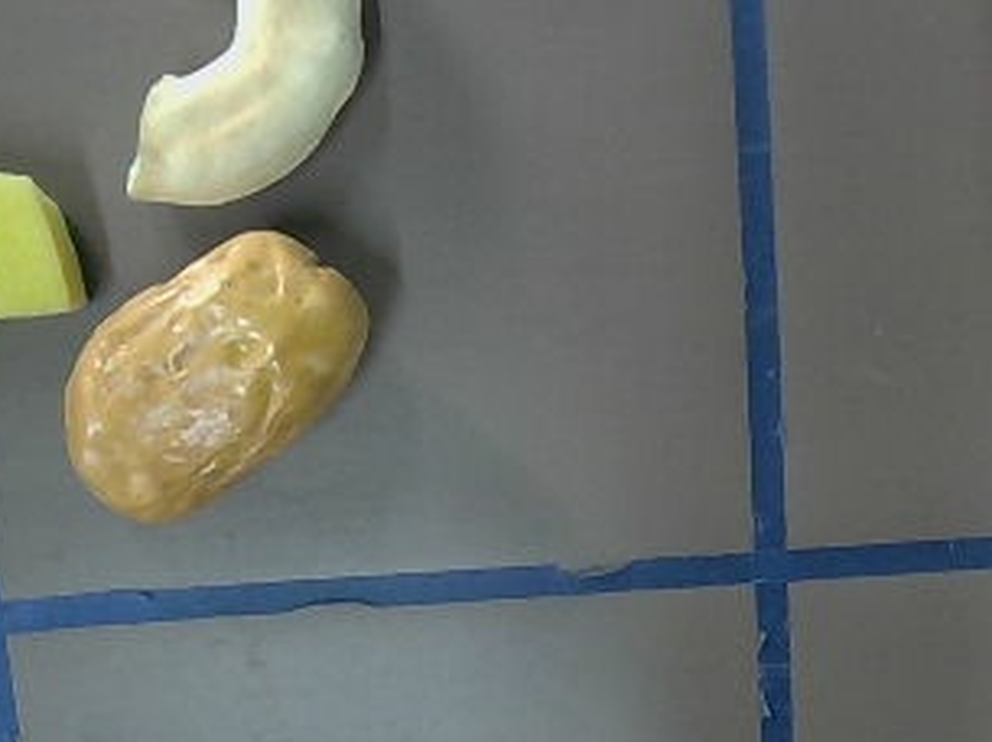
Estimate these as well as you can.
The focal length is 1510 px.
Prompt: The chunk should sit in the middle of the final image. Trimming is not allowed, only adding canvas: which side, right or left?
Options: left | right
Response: left

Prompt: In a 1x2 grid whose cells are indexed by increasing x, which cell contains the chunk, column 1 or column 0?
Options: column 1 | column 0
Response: column 0

